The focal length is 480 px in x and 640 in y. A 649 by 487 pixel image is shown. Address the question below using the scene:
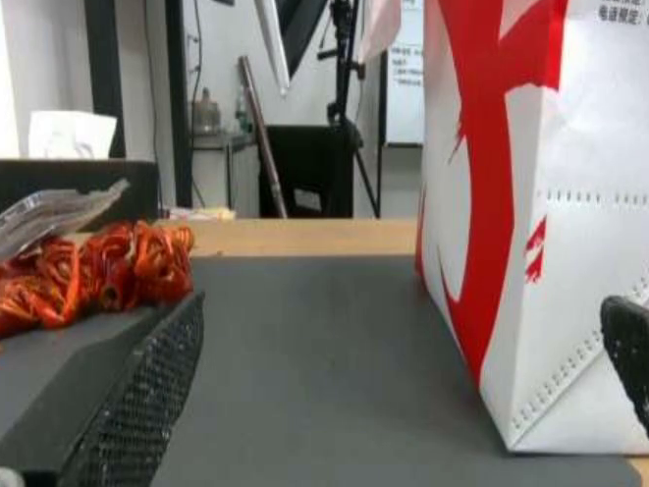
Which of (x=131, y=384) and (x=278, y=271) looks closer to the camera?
(x=131, y=384)

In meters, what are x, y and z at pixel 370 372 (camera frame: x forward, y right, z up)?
(0.311, 0.031, -0.065)

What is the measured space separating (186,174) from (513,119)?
4.415ft

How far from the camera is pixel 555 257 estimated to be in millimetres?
204

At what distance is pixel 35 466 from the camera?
0.070m

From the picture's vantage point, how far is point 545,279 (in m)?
0.205

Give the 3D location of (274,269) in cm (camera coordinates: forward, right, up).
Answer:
(54.2, -5.5, -2.3)

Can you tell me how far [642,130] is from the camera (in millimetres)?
196

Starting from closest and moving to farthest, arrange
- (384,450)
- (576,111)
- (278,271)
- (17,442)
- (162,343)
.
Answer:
(17,442), (162,343), (576,111), (384,450), (278,271)

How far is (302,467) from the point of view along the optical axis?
0.739 ft

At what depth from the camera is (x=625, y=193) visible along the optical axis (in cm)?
19.9

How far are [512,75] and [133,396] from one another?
198mm

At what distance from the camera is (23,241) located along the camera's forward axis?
0.411 metres

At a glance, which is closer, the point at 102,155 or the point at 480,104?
the point at 480,104

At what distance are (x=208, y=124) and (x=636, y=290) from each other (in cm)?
188.7

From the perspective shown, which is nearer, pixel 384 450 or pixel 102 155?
pixel 384 450

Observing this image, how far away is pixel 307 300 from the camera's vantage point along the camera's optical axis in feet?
1.461

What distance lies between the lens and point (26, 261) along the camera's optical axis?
43.3 cm

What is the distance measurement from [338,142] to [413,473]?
7.384 ft

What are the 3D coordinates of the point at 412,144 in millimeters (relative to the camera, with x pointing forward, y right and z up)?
(2668, 499, 410)

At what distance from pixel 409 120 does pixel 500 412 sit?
97.63 inches

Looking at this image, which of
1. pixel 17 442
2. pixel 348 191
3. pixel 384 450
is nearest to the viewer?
pixel 17 442

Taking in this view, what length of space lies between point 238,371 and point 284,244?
34.4cm
